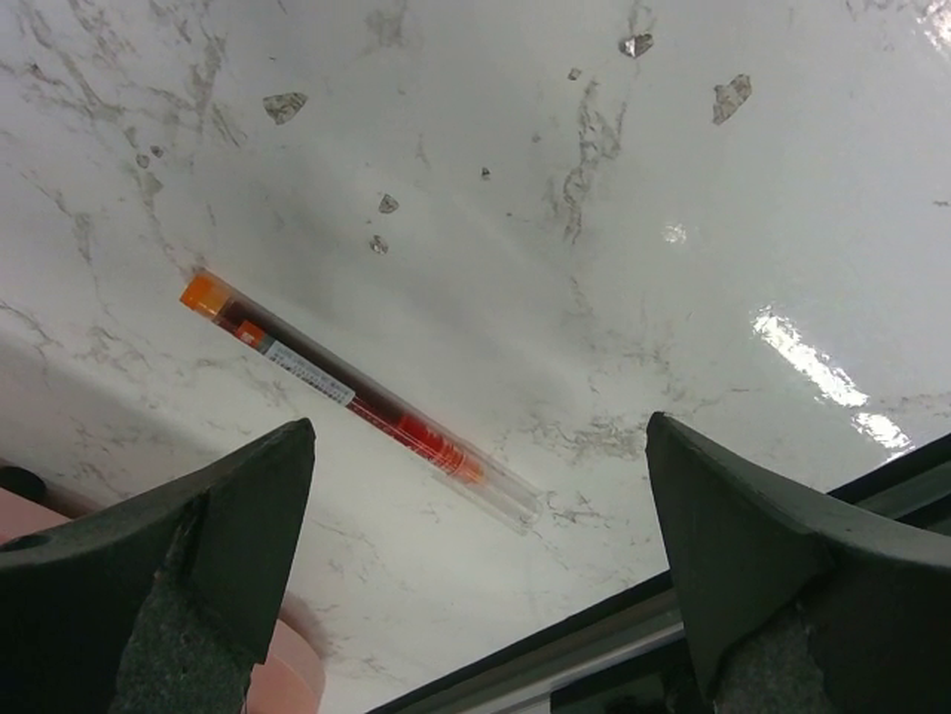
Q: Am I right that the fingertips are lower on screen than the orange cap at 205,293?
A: yes
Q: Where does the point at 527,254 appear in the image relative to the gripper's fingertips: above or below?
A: above
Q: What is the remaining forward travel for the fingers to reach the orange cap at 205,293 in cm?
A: approximately 4.2 cm
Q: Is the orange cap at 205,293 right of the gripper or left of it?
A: left
